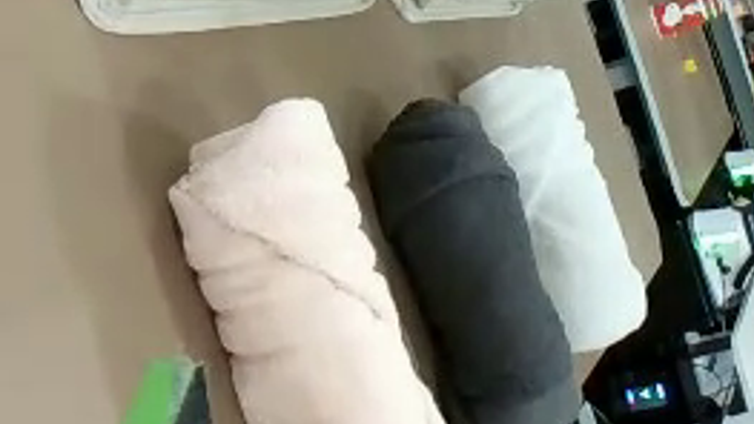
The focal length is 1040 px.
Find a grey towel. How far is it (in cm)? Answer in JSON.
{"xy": [445, 187], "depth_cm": 55.2}
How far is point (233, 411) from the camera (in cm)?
40.3
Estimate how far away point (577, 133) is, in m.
0.75
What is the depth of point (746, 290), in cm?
224.1
